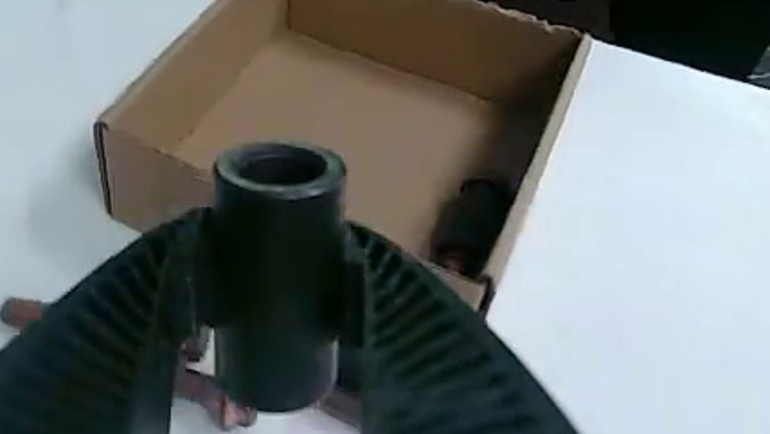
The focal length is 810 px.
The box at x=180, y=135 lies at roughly 14.0 in from the camera.
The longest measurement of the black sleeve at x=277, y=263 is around 1.8 in.
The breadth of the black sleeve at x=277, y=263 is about 1.0 in.
